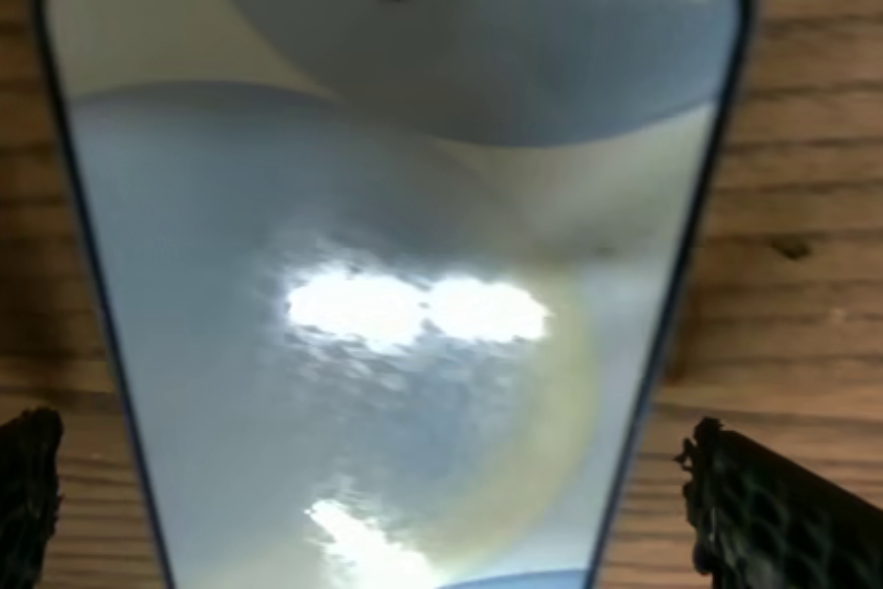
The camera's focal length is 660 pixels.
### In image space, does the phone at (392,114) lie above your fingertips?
Yes.

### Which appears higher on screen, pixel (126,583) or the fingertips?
The fingertips.

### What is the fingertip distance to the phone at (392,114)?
0.049m.

